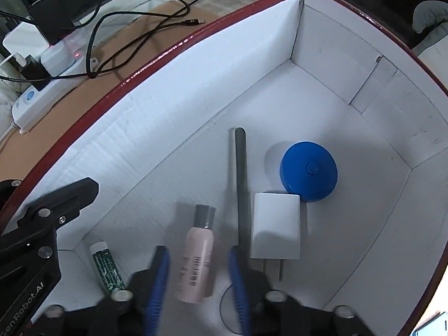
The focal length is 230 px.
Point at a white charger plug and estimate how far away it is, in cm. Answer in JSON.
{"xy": [276, 225], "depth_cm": 15.2}
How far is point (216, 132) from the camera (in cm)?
19.8
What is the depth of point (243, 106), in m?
0.20
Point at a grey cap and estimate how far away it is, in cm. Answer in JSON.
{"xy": [204, 216], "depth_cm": 17.3}
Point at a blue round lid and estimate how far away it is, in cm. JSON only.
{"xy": [308, 171], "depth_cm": 16.6}
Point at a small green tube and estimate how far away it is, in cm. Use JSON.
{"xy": [106, 264], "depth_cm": 16.7}
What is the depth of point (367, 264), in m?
0.15
